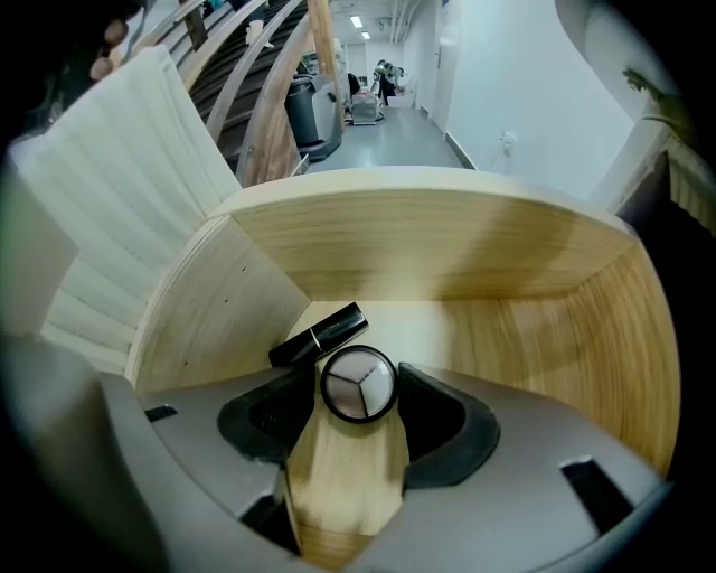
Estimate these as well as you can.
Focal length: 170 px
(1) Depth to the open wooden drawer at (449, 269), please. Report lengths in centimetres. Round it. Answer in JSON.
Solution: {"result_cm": 9}
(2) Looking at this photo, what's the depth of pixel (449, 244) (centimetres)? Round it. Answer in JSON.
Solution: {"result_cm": 7}
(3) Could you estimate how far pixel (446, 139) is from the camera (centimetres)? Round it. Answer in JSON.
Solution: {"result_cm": 136}
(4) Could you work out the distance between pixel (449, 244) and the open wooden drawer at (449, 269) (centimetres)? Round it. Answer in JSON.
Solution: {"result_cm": 2}
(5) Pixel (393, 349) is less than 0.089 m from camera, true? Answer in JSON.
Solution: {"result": false}
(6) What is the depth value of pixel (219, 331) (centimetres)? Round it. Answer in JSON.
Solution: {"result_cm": 7}
